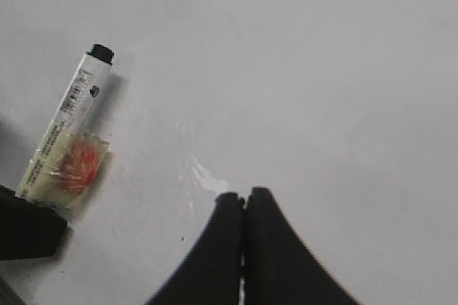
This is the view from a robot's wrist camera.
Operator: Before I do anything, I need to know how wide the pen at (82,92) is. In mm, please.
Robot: Close to 17mm.
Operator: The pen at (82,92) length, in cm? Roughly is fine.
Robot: 10cm end to end.
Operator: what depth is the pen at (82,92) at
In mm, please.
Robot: 296mm or so.
